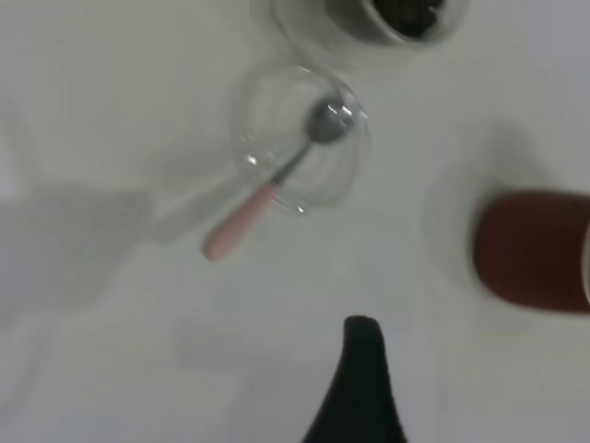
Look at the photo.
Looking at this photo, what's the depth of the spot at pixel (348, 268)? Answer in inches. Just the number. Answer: 14.8
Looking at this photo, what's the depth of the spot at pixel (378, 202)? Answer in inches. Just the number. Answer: 15.2
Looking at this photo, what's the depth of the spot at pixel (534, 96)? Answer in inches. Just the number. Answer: 18.8
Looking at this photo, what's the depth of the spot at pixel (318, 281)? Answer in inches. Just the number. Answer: 14.3
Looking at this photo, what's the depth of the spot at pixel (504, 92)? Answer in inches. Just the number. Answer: 17.9
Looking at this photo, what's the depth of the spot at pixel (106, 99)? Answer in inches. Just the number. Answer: 11.1
